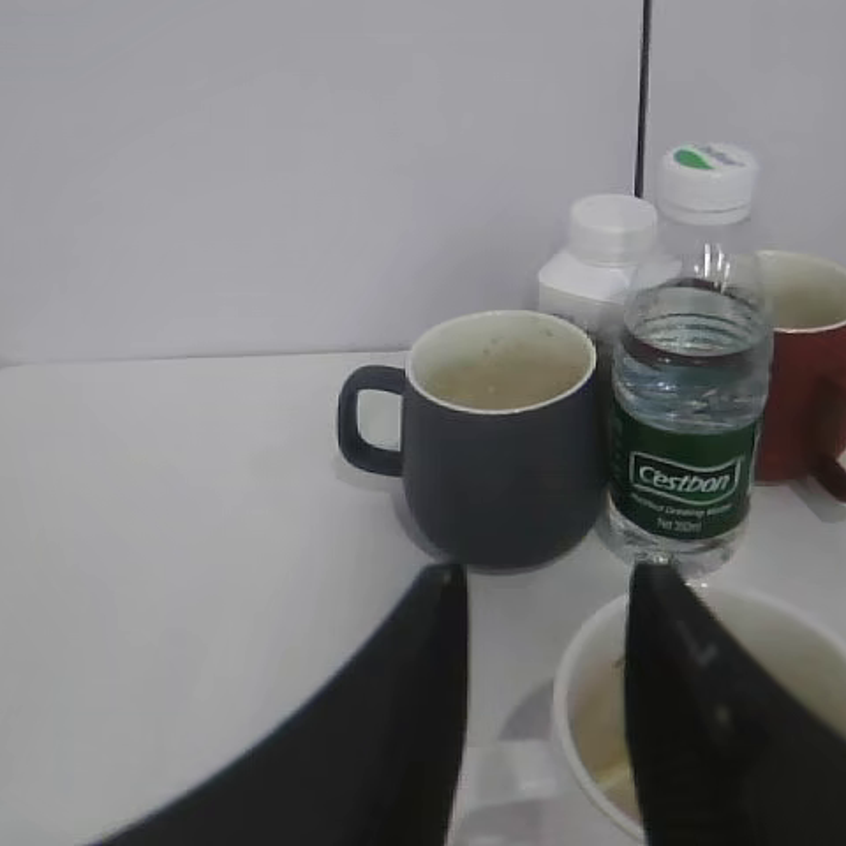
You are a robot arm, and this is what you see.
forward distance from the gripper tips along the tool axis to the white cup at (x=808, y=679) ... 0.093 m
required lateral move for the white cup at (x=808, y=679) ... right
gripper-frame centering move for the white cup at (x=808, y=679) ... right 0.074 m, down 0.085 m
